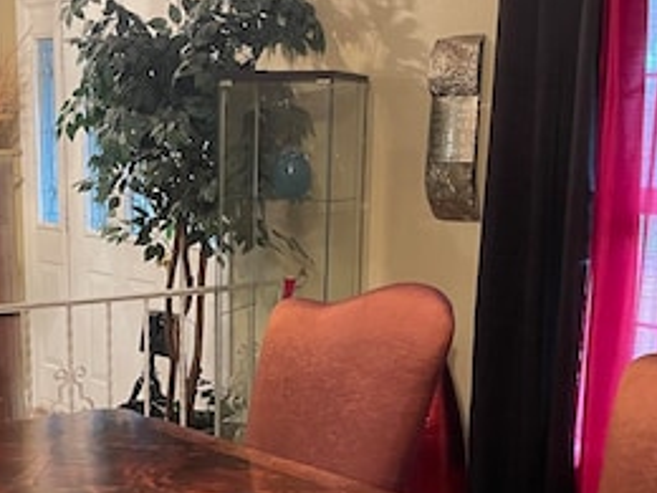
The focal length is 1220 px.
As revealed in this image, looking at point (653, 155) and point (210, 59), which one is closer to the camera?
point (653, 155)

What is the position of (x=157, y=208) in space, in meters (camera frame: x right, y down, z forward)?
(-0.57, -0.13, 4.09)

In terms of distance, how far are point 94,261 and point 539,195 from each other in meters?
2.69

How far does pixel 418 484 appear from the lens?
3.34 meters

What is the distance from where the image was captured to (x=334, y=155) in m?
3.93

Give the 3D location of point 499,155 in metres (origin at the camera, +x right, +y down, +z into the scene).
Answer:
(0.45, -0.24, 3.31)

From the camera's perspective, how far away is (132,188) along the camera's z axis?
4099mm

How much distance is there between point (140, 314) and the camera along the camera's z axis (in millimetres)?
5265

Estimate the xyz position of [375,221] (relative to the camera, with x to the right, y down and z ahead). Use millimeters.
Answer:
(147, -77, 3908)

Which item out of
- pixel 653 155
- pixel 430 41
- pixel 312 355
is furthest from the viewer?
pixel 430 41

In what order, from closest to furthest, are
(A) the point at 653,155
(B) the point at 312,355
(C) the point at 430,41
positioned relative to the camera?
1. (B) the point at 312,355
2. (A) the point at 653,155
3. (C) the point at 430,41

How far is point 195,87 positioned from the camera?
388 cm

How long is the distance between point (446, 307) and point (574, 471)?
105cm

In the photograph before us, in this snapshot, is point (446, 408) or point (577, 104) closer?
point (446, 408)

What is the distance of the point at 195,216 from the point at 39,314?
6.80 feet

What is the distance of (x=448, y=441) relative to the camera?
3.22 metres

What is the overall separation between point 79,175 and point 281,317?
3083mm

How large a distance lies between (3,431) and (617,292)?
1574mm

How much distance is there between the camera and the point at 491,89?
3471 millimetres

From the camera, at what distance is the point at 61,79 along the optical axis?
18.2 ft

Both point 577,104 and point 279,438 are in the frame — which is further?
point 577,104

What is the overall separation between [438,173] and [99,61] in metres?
1.18

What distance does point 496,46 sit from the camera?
338cm
